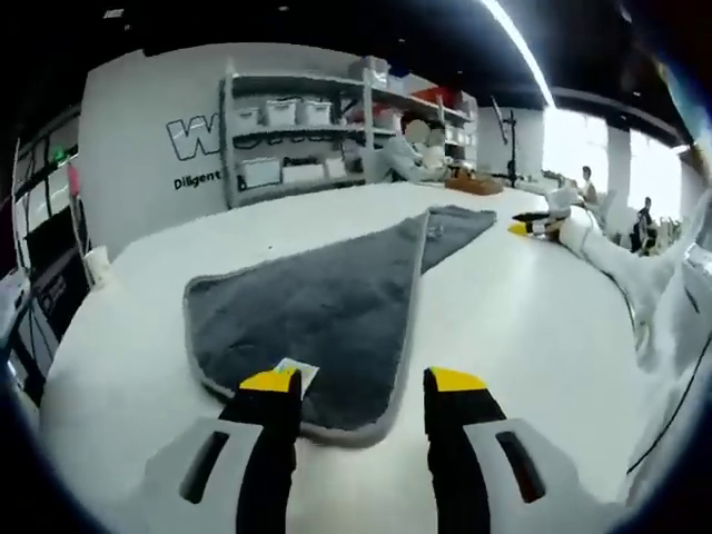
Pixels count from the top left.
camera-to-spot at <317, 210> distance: 70.3 centimeters
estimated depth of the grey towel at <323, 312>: 24.2 centimeters
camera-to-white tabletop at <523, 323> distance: 21.3 centimeters
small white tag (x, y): <307, 372>
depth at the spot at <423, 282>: 30.5 centimeters
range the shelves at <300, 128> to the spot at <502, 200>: 180.3 centimeters
